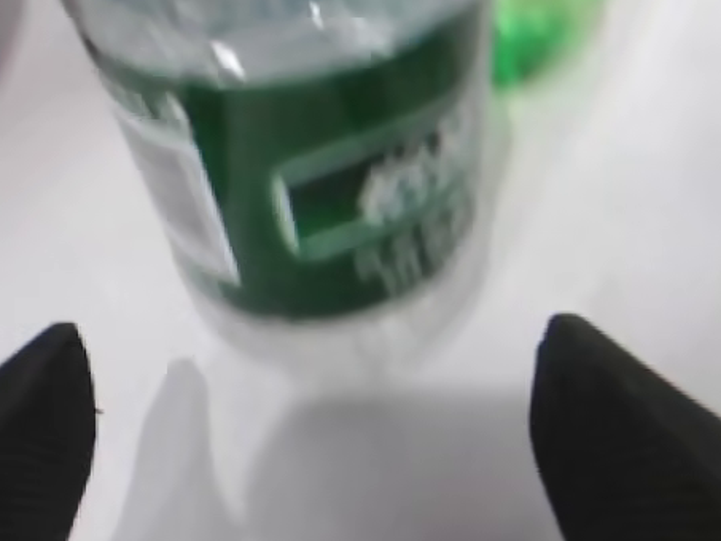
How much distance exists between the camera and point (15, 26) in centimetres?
24.3

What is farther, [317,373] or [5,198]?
[5,198]

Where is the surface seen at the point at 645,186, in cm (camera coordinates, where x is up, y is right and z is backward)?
(1.9, 6.5, -18.2)

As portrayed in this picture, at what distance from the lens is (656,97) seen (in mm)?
203

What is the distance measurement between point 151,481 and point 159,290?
0.04 metres

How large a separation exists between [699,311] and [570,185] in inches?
1.64

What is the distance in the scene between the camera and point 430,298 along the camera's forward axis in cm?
16.5

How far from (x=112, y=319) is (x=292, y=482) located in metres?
0.05

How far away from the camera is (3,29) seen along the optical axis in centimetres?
24.2

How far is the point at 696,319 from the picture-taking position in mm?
156

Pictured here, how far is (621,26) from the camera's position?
22.2 centimetres

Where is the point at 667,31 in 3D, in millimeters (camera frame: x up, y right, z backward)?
(67, 86, -220)

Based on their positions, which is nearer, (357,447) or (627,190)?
(357,447)

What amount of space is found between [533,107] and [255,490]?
0.12 m

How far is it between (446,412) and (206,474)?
45mm

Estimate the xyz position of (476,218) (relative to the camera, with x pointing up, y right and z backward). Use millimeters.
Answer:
(12, 26, -179)

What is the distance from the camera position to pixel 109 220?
0.610ft

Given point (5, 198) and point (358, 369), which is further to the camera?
point (5, 198)

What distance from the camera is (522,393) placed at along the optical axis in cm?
14.7

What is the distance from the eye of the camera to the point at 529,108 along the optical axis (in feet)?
0.66

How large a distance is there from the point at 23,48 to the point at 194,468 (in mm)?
158
